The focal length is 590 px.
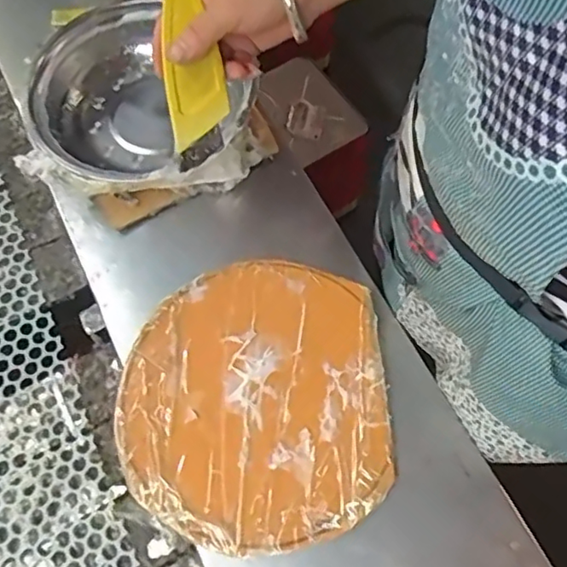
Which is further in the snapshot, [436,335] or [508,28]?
[436,335]

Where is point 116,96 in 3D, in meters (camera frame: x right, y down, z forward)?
(-0.179, -0.201, 0.637)

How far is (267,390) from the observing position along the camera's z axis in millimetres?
526

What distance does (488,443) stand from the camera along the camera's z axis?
490 mm

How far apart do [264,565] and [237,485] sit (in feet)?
0.209

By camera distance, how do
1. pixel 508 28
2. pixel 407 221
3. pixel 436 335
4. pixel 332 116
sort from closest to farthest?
pixel 508 28
pixel 407 221
pixel 436 335
pixel 332 116

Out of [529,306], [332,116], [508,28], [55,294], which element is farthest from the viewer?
[332,116]

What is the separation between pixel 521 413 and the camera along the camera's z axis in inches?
16.91

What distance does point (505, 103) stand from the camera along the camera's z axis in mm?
248

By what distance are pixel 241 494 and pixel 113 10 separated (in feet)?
1.651

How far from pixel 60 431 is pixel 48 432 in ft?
0.034

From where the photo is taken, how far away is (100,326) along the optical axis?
58.7 centimetres

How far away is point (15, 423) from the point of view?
0.557 m

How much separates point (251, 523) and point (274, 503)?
0.023 meters

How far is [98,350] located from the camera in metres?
0.585

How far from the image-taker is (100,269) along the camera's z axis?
0.589 m

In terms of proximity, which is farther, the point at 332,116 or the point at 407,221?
the point at 332,116

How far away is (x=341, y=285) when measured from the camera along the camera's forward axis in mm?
550

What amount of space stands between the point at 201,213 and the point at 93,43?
8.38 inches

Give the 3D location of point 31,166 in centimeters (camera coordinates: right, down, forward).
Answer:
(-22.8, -10.7, 54.8)

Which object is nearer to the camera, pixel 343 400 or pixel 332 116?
pixel 343 400

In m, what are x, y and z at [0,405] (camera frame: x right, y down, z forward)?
(-0.256, 0.110, 0.563)

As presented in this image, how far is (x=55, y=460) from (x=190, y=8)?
0.398 meters
